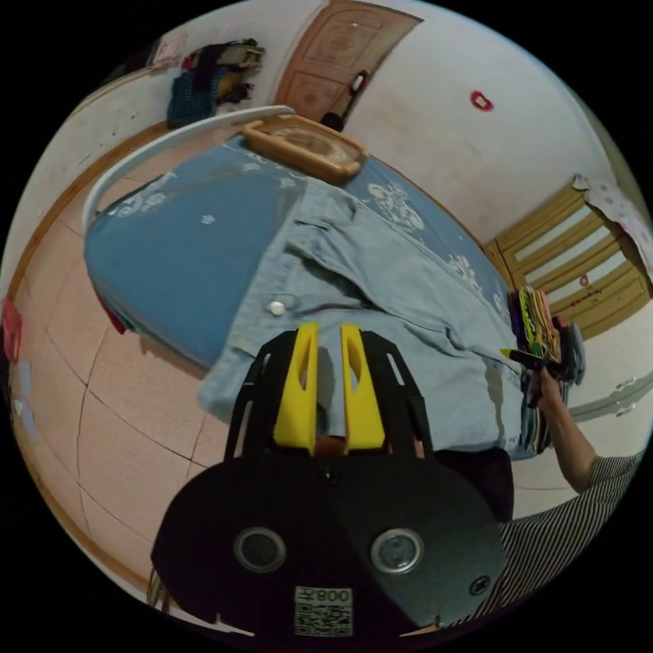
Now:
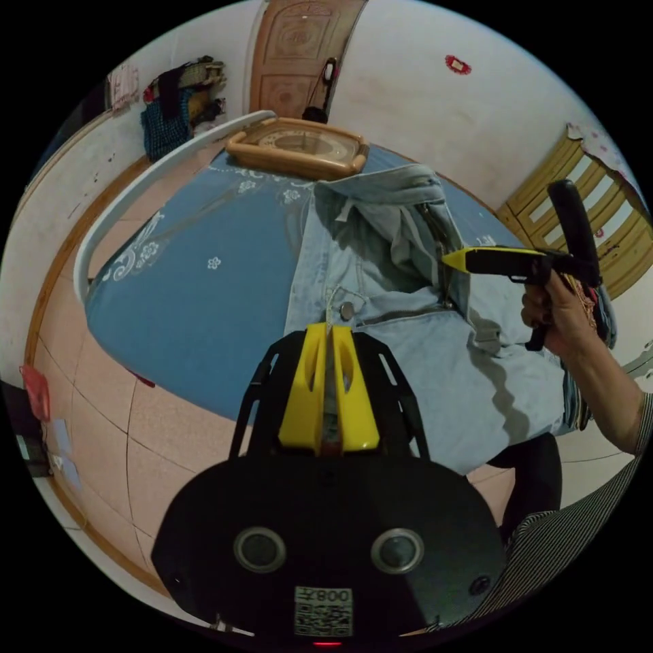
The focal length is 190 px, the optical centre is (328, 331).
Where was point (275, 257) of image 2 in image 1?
[259, 227]
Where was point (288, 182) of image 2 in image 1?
[287, 172]
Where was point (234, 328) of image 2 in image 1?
[211, 273]
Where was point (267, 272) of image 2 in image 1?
[250, 236]
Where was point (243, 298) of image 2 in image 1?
[225, 252]
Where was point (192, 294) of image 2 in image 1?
[183, 241]
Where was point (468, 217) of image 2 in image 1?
[446, 236]
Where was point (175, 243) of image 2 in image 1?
[179, 199]
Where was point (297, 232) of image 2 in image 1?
[283, 212]
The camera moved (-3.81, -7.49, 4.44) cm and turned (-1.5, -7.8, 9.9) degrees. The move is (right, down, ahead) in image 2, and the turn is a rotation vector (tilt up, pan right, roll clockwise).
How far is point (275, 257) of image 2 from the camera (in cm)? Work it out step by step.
Match in image 1: (259, 227)
Lens distortion: too large to triangulate
Depth by eye ≈ 33.9 cm
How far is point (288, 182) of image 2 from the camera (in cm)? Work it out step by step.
Match in image 1: (287, 172)
Lens distortion: too large to triangulate
Depth by eye ≈ 42.6 cm
